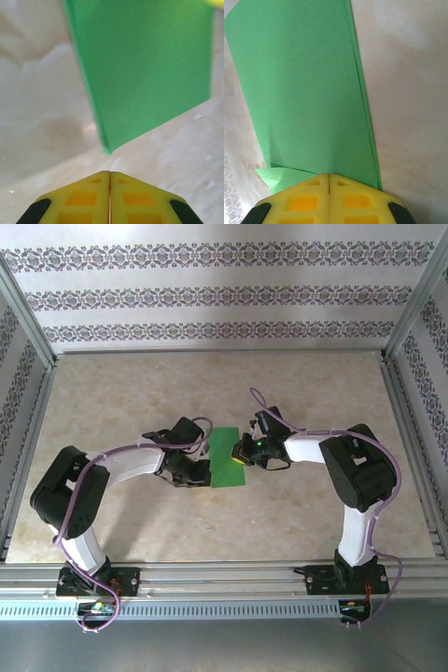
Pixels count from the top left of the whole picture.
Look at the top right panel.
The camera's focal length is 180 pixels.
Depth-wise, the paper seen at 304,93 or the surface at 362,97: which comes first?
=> The surface at 362,97, I think.
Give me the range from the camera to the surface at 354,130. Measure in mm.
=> I'd say 75 mm.
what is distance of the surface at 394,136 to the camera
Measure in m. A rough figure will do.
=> It's about 0.06 m away.
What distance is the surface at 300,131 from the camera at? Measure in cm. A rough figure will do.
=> About 10 cm.
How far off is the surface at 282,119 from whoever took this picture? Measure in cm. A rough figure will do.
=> 11 cm.
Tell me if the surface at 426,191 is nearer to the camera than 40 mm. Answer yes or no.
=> No
